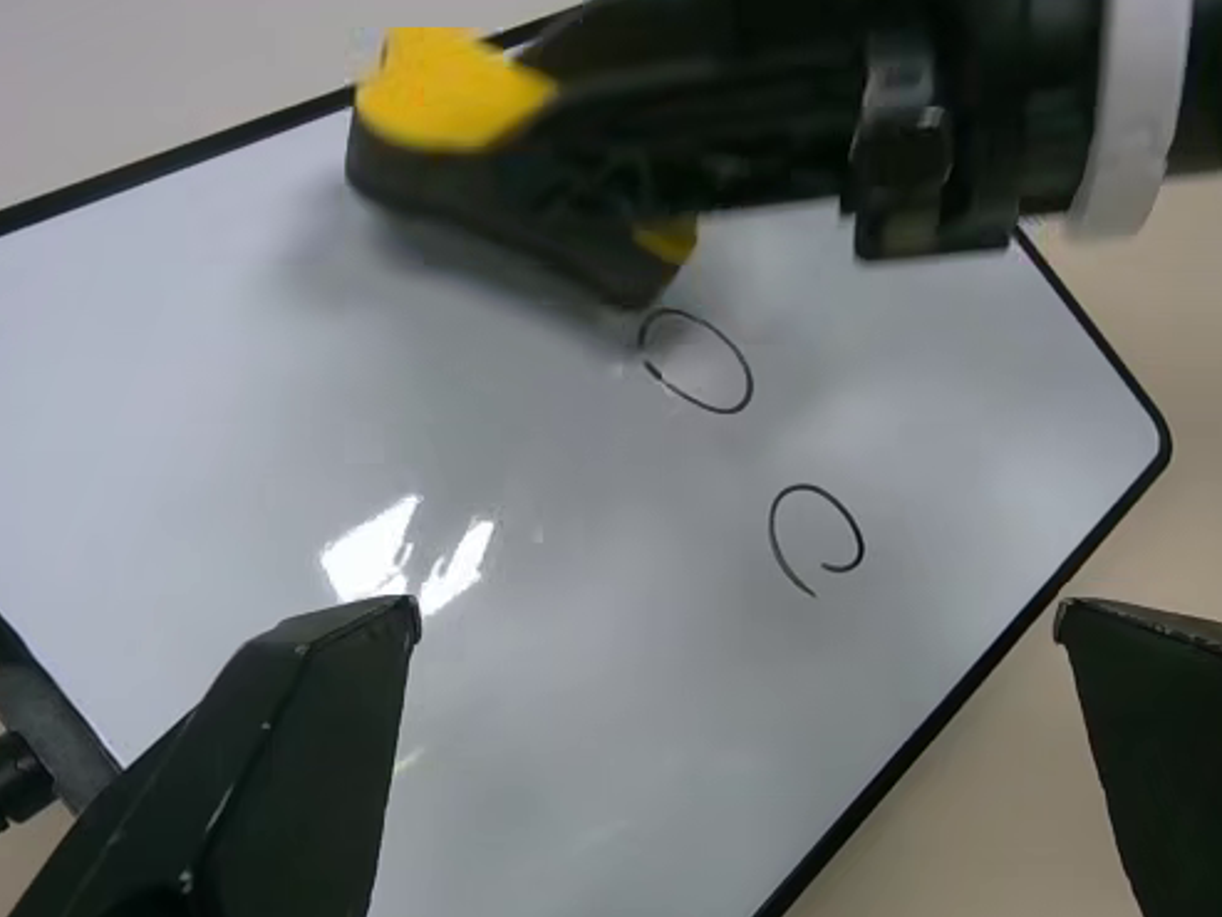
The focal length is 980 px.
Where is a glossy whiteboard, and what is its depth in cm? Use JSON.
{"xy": [211, 405], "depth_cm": 18.3}
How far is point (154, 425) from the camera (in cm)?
17.7
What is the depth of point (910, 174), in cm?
14.3
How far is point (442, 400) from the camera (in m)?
0.203
